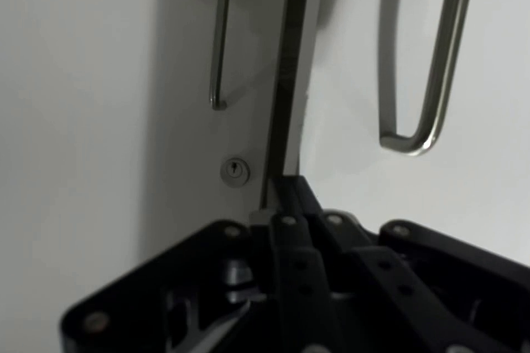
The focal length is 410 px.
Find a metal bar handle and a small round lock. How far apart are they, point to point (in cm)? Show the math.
Metal bar handle: at (219, 34), depth ≈ 29.7 cm
Small round lock: at (237, 173), depth ≈ 32.4 cm
Offset across the image ≈ 10.4 cm
Depth offset = 32.4 − 29.7 = 2.7 cm
Straight-line distance = √(offset across the image² + depth offset²) = √(10.4² + 2.7²) = 10.7 cm
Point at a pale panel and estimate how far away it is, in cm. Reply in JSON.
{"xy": [33, 135], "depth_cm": 36.1}
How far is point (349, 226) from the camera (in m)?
0.125
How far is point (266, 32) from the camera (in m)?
0.300
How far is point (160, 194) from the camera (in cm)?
34.5
